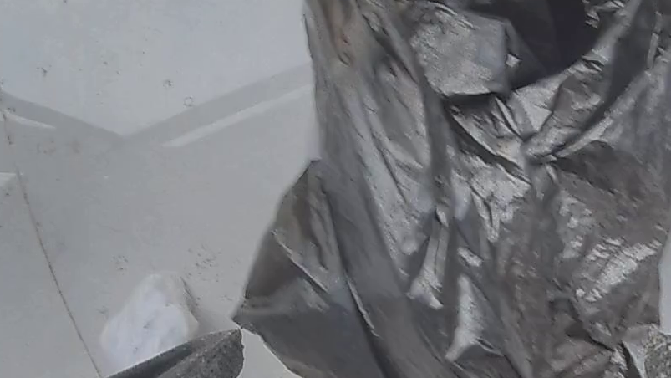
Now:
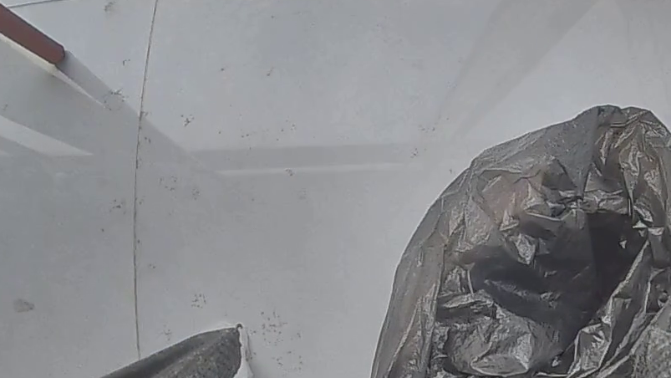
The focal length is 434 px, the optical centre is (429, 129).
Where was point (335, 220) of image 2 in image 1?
[235, 118]
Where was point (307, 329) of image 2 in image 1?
[246, 251]
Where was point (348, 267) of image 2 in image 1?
[267, 166]
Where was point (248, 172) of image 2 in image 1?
[124, 100]
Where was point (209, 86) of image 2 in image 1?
[57, 24]
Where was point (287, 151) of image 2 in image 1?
[159, 61]
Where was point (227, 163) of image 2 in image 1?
[99, 99]
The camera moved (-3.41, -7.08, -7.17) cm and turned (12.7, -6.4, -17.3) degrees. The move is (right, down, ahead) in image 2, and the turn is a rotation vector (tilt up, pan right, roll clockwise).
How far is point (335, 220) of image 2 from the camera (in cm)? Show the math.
In image 1: (235, 118)
Lens distortion: too large to triangulate
Depth by eye ≈ 46.5 cm
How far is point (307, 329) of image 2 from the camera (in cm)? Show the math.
In image 1: (246, 251)
Lens distortion: too large to triangulate
Depth by eye ≈ 43.1 cm
